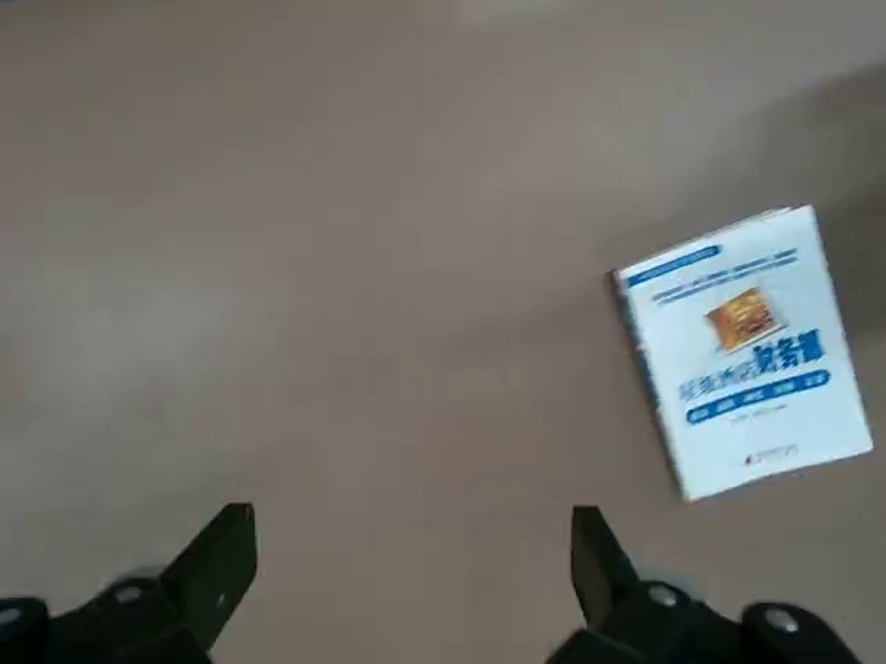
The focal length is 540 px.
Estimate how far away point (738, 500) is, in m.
0.542
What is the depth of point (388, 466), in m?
0.499
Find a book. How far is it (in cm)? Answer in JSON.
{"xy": [745, 354], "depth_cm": 49.4}
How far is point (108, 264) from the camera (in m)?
0.450
